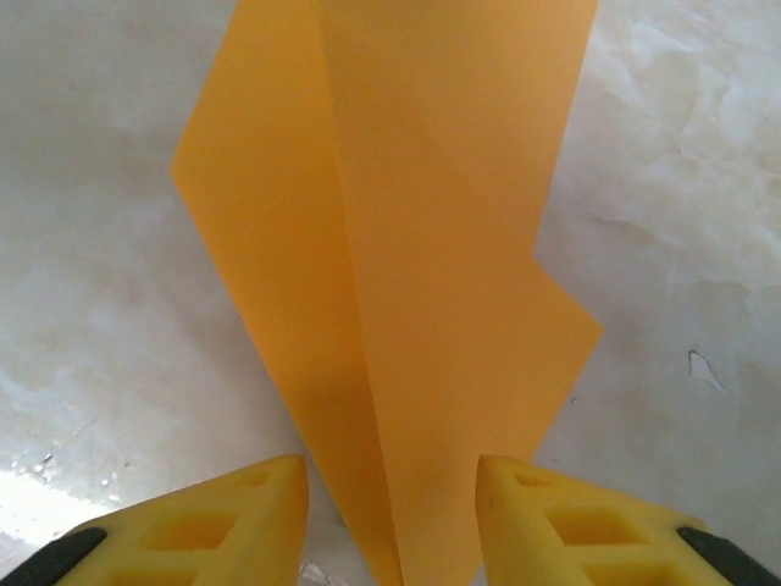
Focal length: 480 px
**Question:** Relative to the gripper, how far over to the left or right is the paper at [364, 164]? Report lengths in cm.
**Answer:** 0.7 centimetres left

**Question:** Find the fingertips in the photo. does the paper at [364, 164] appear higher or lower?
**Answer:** Higher

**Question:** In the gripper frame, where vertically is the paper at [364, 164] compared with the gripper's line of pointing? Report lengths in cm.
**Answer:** 4.9 centimetres up

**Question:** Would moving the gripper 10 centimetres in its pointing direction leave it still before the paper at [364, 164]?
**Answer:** No

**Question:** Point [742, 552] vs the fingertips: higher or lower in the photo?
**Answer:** Lower

